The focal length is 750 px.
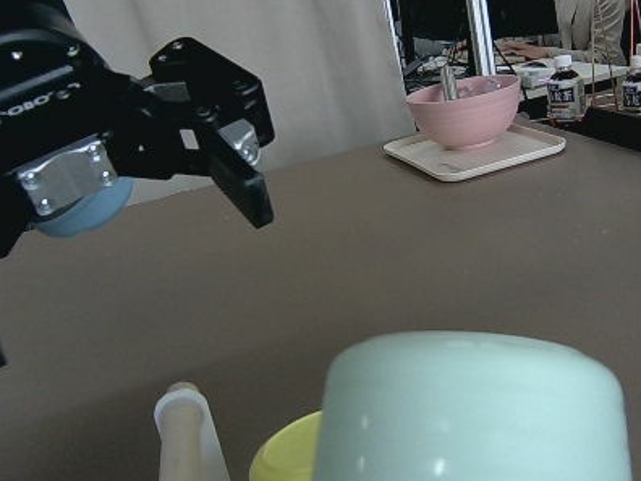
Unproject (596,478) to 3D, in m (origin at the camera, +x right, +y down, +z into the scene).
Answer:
(0.042, 0.036, 0.112)

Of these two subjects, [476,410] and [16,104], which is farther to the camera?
[16,104]

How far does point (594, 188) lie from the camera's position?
0.931 m

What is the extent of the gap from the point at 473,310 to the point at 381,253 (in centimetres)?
20.6

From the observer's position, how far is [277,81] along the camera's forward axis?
194.6 cm

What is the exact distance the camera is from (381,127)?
2.021m

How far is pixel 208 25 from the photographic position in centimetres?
187.9

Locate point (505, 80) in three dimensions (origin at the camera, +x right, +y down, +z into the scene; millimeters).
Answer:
(324, -281, 1279)

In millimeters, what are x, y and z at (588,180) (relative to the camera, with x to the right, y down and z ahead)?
(354, -79, 963)

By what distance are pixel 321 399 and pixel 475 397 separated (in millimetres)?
504

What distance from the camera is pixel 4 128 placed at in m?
0.288

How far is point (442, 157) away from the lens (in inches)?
47.66

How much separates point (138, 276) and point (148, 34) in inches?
40.87

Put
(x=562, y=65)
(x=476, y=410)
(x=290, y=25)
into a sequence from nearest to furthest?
1. (x=476, y=410)
2. (x=562, y=65)
3. (x=290, y=25)

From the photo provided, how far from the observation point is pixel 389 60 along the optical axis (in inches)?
77.72

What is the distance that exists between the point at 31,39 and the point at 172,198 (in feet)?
3.560

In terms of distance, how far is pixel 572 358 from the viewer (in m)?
0.124

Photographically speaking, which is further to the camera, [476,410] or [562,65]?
[562,65]

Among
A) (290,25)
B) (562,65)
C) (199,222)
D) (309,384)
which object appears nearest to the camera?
(309,384)

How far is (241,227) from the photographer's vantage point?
110.2 cm

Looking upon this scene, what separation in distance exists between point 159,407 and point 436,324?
0.424 metres

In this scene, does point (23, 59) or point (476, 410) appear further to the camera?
point (23, 59)

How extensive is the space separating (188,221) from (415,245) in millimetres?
450
